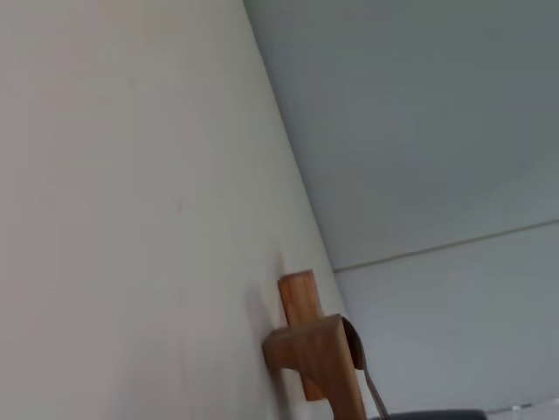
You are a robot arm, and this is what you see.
[request] distance camera the blocks located at (316, 354)
I need it in cm. Reply in plain English.
[reply] 19.3 centimetres, roughly.
[request] How far is the blocks located at (316, 354) to the surface at (144, 256)? I need it in cm. Reply in plain English.
[reply] About 9.5 centimetres, straight-line.
[request] How far from the camera would you say the surface at (209, 199) is? I need it in cm. Reply in plain English.
[reply] I'd estimate 18.3 centimetres.
[request] depth check: the surface at (43, 20) vs the surface at (467, 28), which is farther
Reply in plain English.
[reply] I'd go with the surface at (467, 28).
[request] The surface at (487, 229) is how far from the camera? I need it in cm. Reply in plain English.
[reply] Somewhere near 61.3 centimetres.
[request] Which is closer to the camera if you compare the surface at (248, 107) and the surface at (144, 256)? Reply in plain English.
[reply] It's the surface at (144, 256).
